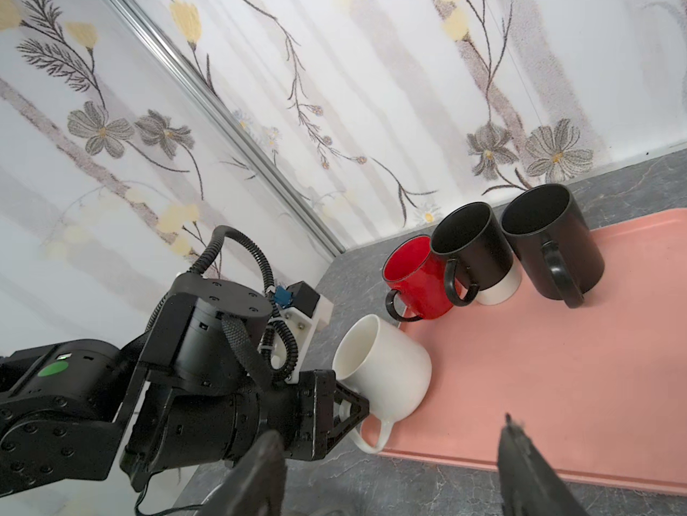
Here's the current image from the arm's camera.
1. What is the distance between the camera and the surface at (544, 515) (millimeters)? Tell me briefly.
Around 65 mm.
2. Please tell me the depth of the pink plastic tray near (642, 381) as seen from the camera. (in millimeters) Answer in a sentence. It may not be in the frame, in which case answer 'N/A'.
I'd estimate 281 mm.
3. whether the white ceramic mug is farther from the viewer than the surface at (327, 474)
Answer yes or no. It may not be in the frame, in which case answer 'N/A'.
no
